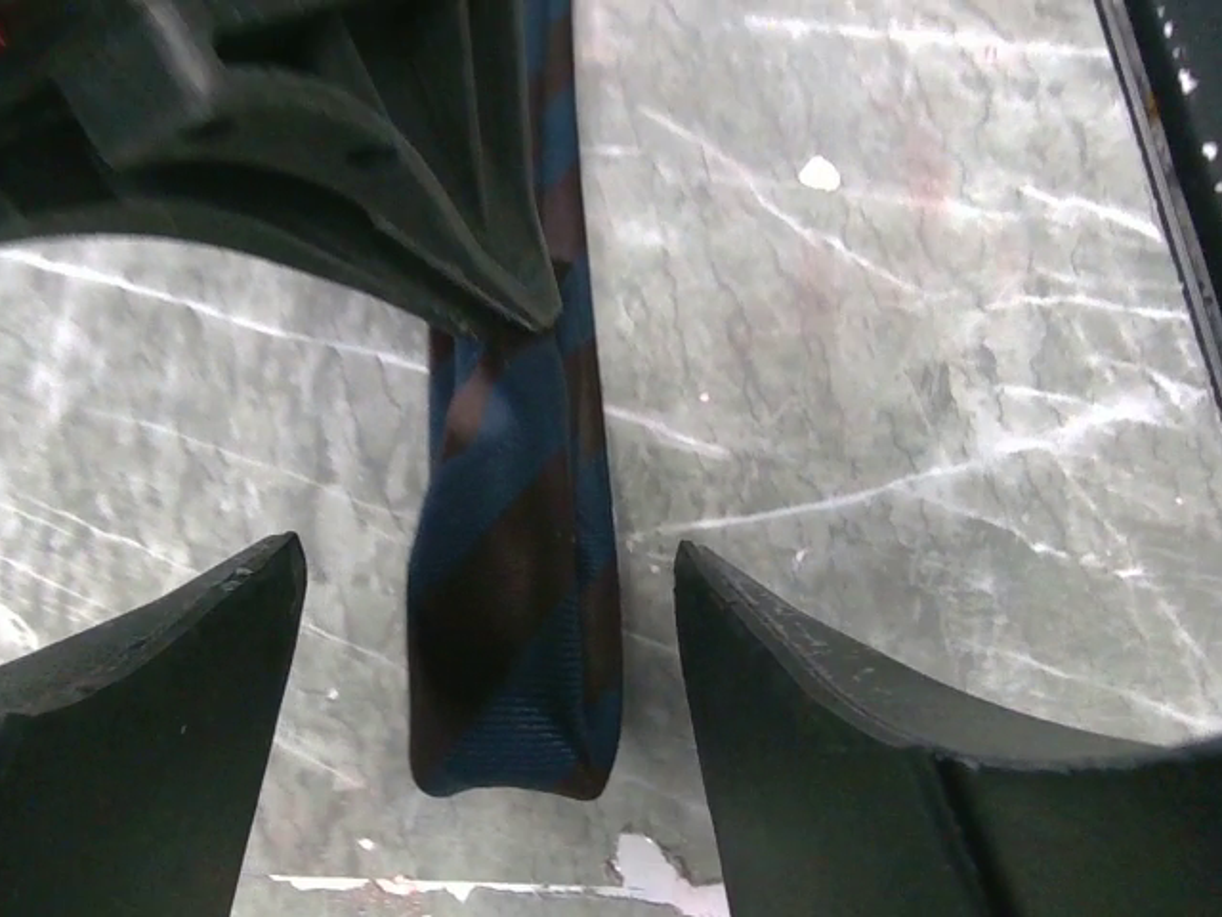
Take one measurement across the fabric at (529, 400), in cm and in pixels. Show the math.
Real span ≈ 4.4 cm
Edges: (429, 403), (599, 398)
Span in the image = √((599 - 429)² + (403 - 398)²) = 170 px
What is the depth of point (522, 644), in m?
0.160
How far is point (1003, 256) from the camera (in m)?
0.197
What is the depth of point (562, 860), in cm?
18.2
